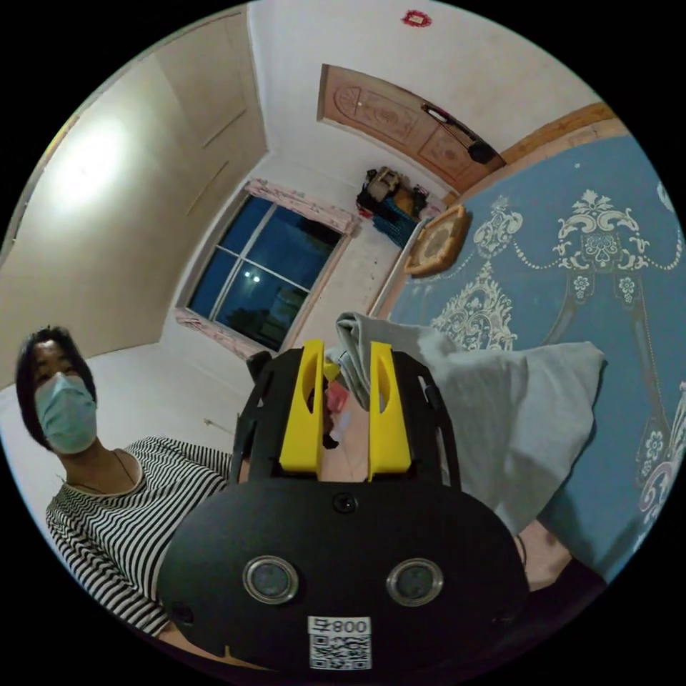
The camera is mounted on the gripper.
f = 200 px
line length pixel x=222, y=325 to pixel x=226, y=349 (cm) = 66
estimated depth of pixel x=416, y=205 (cm) = 274
measured distance pixel x=217, y=460 to pixel x=209, y=377 (cm) = 376
pixel x=270, y=331 camera range (cm) = 380
pixel x=514, y=336–pixel x=270, y=331 distance (cm) = 391
pixel x=217, y=460 camera range (cm) = 36
distance from camera to pixel x=514, y=336 (cm) = 39
